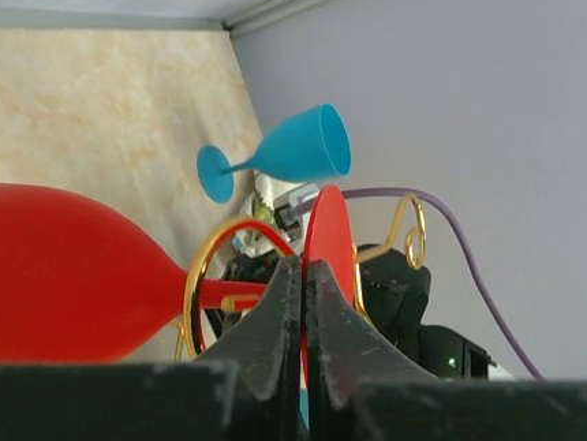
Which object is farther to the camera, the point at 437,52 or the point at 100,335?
the point at 437,52

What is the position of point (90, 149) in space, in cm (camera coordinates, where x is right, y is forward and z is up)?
(-18.5, 48.7, 6.5)

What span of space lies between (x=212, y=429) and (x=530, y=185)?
79.6 centimetres

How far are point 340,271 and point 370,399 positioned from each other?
0.445 feet

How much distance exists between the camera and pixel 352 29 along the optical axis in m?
0.770

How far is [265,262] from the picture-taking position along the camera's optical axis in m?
0.485

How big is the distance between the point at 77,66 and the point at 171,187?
0.155 metres

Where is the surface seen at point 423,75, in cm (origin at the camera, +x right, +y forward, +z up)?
(18.7, 75.5, 20.8)

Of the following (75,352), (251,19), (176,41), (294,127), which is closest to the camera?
(75,352)

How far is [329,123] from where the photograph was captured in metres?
0.603

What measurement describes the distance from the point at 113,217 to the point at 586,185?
2.316ft

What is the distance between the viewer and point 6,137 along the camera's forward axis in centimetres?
41.0

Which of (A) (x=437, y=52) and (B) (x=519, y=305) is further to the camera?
(B) (x=519, y=305)

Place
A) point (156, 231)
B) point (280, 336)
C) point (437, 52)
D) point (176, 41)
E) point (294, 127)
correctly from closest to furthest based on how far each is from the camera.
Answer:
point (280, 336), point (156, 231), point (294, 127), point (176, 41), point (437, 52)

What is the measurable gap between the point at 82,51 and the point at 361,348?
1.642 feet

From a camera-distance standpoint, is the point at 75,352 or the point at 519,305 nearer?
the point at 75,352

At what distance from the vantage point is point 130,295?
182 millimetres

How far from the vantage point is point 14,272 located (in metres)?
0.175

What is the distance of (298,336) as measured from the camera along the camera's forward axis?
9.6 cm

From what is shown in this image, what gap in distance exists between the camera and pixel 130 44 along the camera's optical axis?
56.6 cm

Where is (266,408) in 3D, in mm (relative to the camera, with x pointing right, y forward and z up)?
(-2, 45, -16)

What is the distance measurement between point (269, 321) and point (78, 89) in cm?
45.6

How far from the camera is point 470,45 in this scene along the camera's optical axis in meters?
0.720
